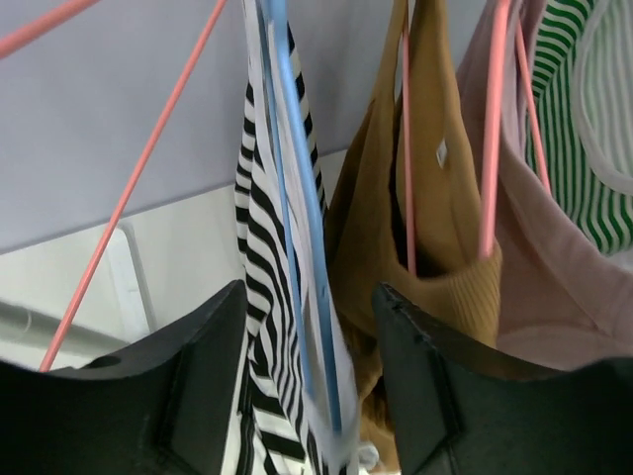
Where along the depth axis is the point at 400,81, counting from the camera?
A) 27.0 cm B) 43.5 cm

A)

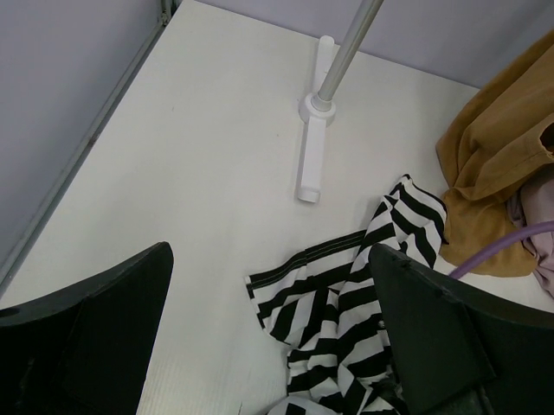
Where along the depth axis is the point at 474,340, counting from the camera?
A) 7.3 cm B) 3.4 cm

A)

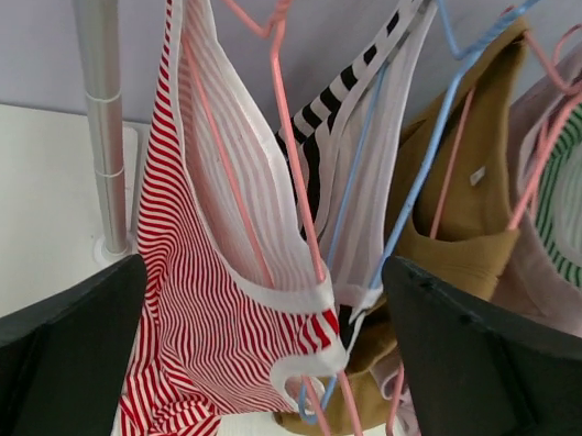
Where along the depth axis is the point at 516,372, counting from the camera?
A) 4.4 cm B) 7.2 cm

B)

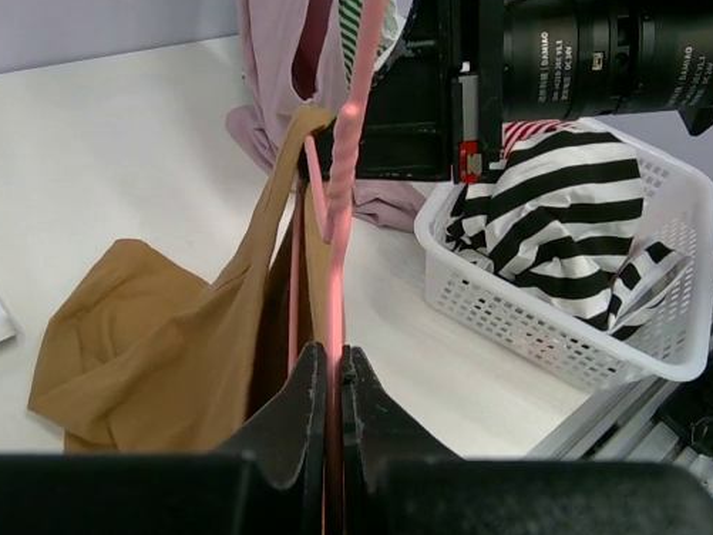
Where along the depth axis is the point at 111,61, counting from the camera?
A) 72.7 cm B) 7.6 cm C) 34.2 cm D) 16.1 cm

A)

